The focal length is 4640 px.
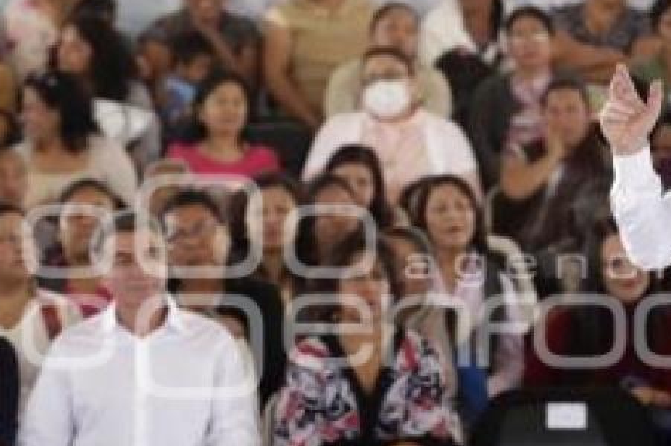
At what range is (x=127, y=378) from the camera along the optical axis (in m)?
11.6

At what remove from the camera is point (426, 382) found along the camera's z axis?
38.4 ft

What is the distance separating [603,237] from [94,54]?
10.8ft

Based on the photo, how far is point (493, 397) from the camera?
11999mm

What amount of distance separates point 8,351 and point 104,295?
6.04ft

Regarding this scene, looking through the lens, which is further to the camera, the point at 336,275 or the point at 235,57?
the point at 235,57

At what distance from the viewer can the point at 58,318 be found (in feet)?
42.7

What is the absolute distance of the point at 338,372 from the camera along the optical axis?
11.7 m

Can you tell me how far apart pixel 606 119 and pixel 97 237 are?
6303mm

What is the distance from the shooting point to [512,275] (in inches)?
546

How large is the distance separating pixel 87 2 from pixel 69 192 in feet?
7.36

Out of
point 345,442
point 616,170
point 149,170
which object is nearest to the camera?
point 616,170

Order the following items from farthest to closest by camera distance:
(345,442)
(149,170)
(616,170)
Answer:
(149,170) > (345,442) > (616,170)

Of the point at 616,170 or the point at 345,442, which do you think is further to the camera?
the point at 345,442

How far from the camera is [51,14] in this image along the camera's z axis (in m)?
16.7

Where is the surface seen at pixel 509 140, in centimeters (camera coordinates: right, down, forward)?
(59, -28, 1571)

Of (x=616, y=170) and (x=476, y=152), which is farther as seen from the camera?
(x=476, y=152)

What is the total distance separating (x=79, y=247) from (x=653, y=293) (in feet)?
6.49

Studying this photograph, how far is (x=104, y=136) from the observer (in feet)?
50.8

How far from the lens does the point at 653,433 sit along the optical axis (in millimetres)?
11784

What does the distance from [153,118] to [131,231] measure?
4256 millimetres

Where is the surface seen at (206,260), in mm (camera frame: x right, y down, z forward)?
(-364, 107, 13084)

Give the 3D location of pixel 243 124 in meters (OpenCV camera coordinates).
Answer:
(-0.30, -0.33, 15.30)
